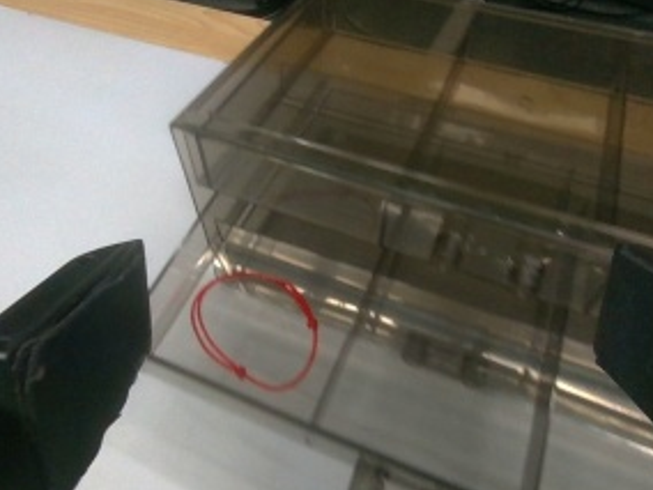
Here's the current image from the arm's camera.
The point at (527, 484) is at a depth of 7.9 inches.
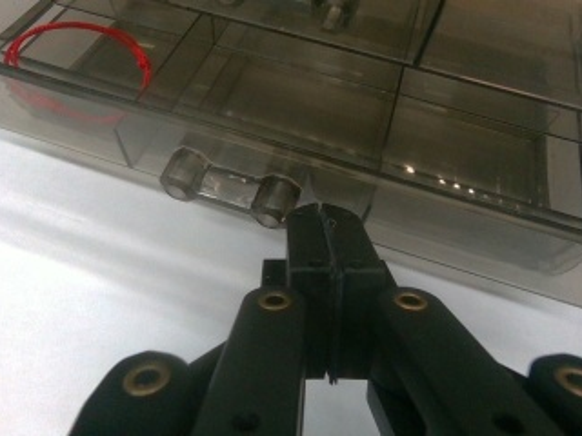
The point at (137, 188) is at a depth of 6.4 inches.
